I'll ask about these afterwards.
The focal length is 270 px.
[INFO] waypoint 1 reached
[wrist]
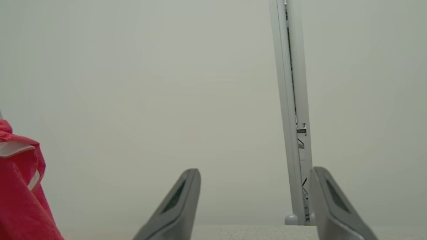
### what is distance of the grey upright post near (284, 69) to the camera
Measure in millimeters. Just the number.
688

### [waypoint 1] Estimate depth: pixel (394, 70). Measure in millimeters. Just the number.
588

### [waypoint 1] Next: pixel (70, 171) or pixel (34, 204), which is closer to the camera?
pixel (34, 204)

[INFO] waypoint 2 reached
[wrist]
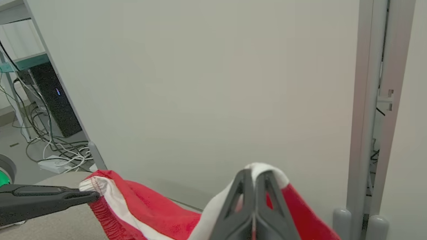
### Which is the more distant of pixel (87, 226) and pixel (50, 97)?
pixel (50, 97)

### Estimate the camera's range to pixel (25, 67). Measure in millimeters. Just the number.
1413

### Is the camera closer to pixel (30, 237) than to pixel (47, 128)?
Yes.

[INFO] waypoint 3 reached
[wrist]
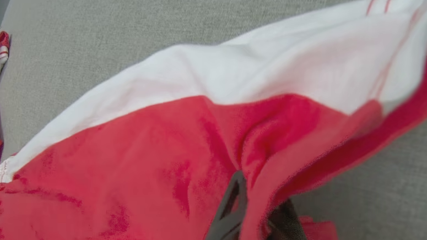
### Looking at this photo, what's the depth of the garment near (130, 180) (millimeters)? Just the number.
151

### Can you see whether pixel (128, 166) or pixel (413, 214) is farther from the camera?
pixel (128, 166)

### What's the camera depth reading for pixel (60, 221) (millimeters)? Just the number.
176

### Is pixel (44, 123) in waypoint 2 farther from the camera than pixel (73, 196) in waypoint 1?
Yes.

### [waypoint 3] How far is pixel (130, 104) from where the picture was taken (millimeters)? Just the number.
166

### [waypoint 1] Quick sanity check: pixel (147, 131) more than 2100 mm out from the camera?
No.

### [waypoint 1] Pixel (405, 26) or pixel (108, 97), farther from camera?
pixel (108, 97)

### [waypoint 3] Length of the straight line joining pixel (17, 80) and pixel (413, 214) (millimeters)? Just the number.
424

